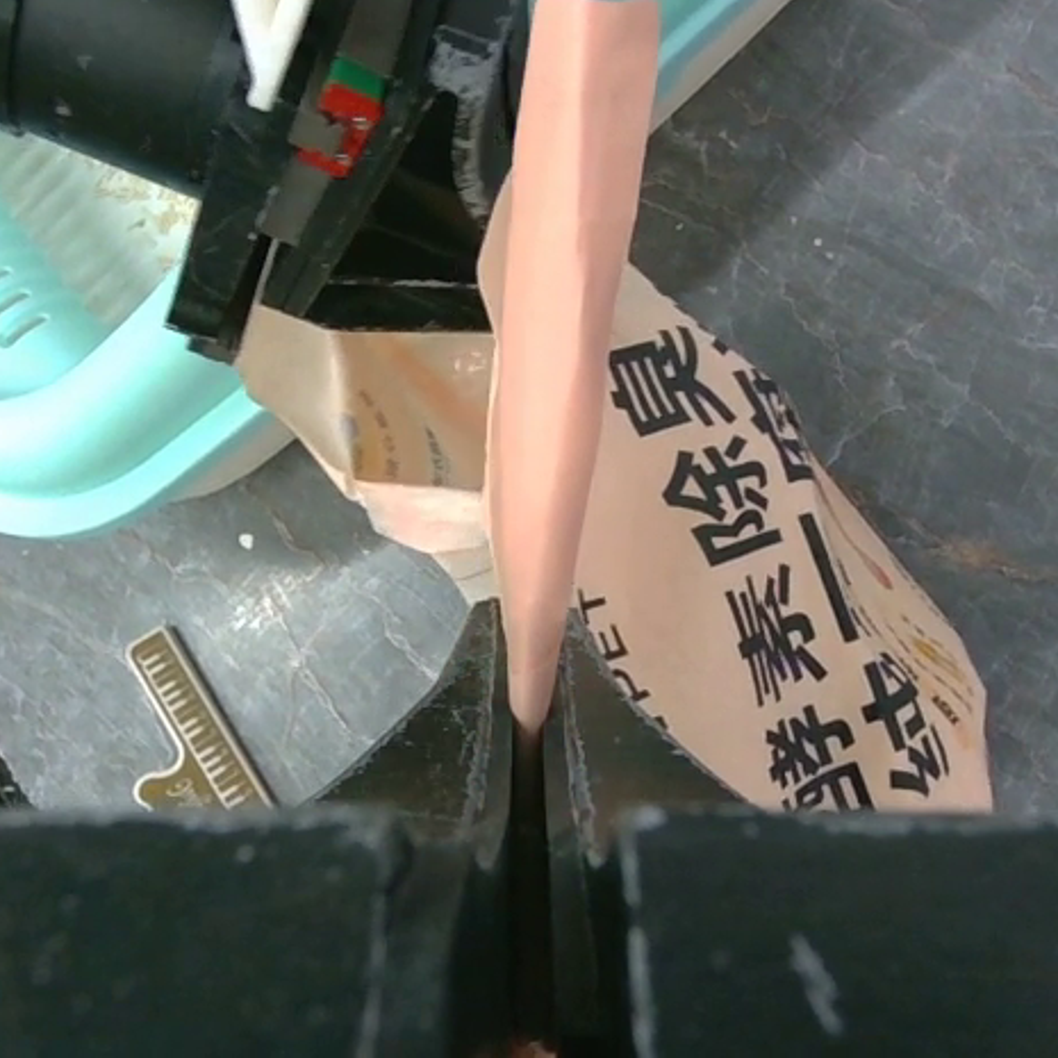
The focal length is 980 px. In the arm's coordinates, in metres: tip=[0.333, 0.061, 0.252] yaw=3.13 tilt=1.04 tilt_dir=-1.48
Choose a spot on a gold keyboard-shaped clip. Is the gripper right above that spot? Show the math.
Gold keyboard-shaped clip: pixel (210, 779)
Spot straight below the gripper: (644, 648)
Offset right in the image ≈ -0.180 m
Offset up in the image ≈ -0.052 m
Image right, in the arm's axes = (cos(yaw), sin(yaw)) = (cos(3.13), sin(3.13)) = (-1.000, 0.012)
Image up, in the arm's axes = (-sin(yaw), cos(yaw)) = (-0.012, -1.000)
Move = offset right × image right + offset up × image up = -0.180 × (-1.000, 0.012) + (-0.052) × (-0.012, -1.000) = (0.181, 0.050) m
Goal = tip + move = (0.333, 0.061) + (0.181, 0.050) = (0.514, 0.111) m
Distance to move = √(0.181² + 0.050²) = 0.188 m
Lined up (within 0.02 m)? 0.188 ≥ 0.02, so no
